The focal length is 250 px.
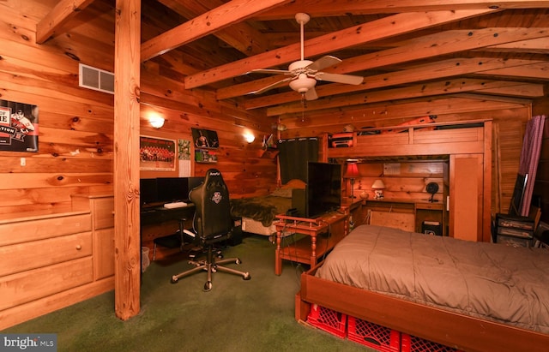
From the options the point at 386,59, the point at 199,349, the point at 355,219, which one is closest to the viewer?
the point at 199,349

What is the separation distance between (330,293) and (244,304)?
34.0 inches

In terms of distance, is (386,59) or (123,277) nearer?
(123,277)

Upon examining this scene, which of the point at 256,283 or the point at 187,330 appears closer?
the point at 187,330

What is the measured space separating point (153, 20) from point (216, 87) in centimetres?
136

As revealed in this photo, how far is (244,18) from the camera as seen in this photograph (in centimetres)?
201

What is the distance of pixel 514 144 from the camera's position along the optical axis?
3.84m

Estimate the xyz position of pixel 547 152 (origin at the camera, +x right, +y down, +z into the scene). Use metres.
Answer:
(3.63, -0.32, 3.27)

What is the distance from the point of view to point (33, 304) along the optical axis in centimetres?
199

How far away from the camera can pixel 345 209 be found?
366 cm

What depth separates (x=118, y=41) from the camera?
2018 millimetres

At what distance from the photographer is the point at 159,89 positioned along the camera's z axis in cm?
347

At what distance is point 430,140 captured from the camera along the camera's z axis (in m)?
3.85

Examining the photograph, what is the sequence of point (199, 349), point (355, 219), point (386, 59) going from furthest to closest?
point (355, 219) > point (386, 59) > point (199, 349)

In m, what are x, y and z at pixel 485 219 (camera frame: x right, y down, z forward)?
(3.13, 0.65, 3.66)

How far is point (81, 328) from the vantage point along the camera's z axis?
1.89m

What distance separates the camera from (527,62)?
297 cm

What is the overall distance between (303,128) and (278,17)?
355 centimetres

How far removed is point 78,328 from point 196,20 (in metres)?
2.75

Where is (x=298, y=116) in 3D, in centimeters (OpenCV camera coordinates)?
(58, -142, 584)

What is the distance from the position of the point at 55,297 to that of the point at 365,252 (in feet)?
8.61

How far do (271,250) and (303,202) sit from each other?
3.90 ft

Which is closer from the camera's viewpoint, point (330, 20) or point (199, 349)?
point (199, 349)
